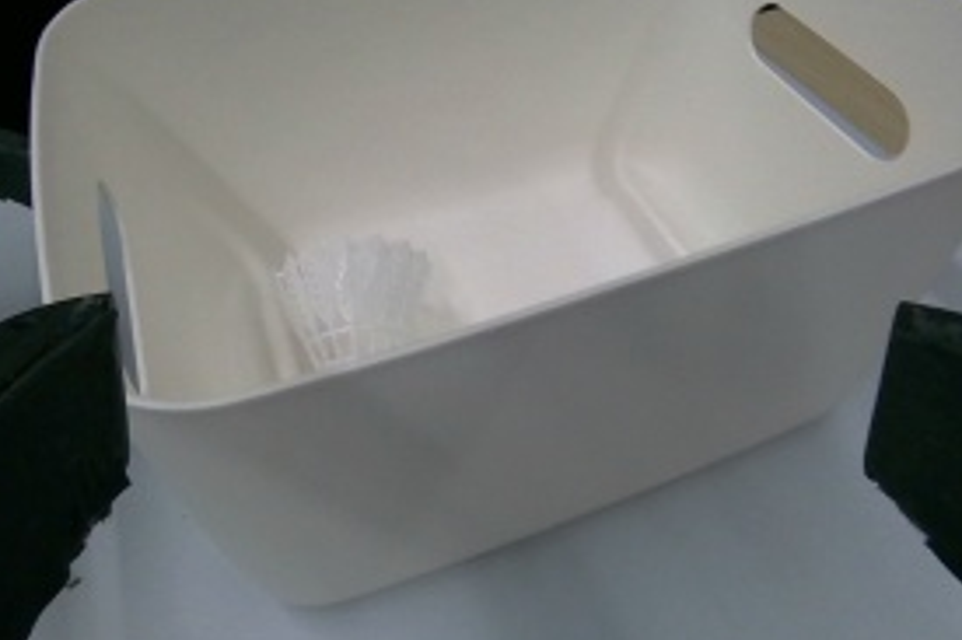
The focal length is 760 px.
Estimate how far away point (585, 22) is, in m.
0.330
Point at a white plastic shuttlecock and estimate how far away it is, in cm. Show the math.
Location: (351, 285)
Edges: (290, 316), (425, 279)
Size in the image = sqrt((425 - 290)**2 + (316 - 279)**2) = 140 px
Actual size ~ 6.3 cm
Distance = focal length * actual size / size in the image = 760 * 6.3 / 140 = 34.2 cm
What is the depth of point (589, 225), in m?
0.363
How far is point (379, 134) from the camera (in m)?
0.333
